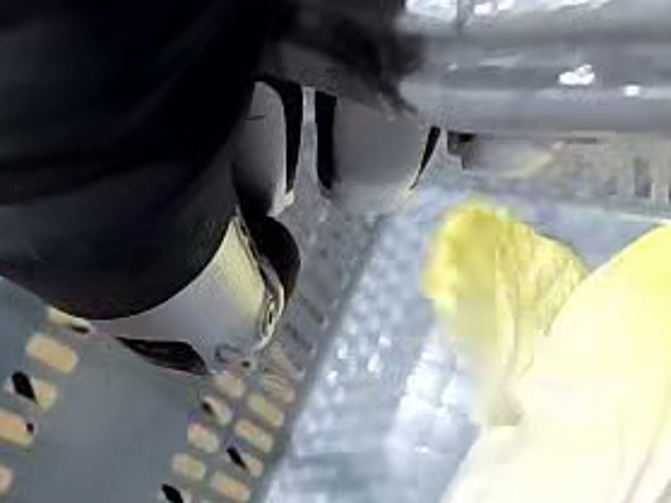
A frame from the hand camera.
Operator: I want to know how far the surface at (275, 282) is from the camera. Reply in plain English.
Robot: I'd estimate 10.1 centimeters.
Operator: Please report the distance between the lens and the pale cabbage at (628, 453). Reply in plain English.
Robot: Approximately 23.6 centimeters.
Operator: Which is the more faraway one, the surface at (61, 251) or the surface at (381, 299)? Reply in plain English.
Robot: That would be the surface at (381, 299).
Operator: What's the depth of the surface at (390, 49) in this frame? Reply in plain English.
Robot: About 6.6 centimeters from the camera.
Operator: Does the surface at (484, 465) fall at a range of less than 20 centimeters from the camera? Yes or no?
Robot: No
